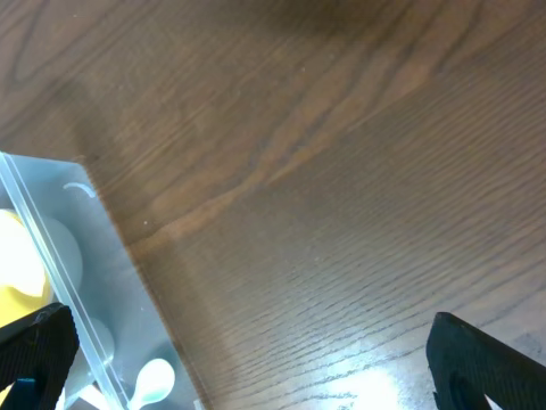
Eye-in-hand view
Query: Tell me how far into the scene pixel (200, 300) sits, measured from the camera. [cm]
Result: I'd estimate 32.6 cm.
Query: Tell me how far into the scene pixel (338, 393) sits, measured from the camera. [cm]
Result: I'd estimate 29.8 cm.
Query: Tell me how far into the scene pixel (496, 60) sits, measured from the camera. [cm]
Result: I'd estimate 25.0 cm.
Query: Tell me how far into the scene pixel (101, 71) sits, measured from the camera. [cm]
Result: I'd estimate 33.7 cm.
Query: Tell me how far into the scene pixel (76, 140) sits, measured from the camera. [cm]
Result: I'd estimate 35.2 cm.
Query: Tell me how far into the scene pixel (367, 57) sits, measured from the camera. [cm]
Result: I'd estimate 27.1 cm.
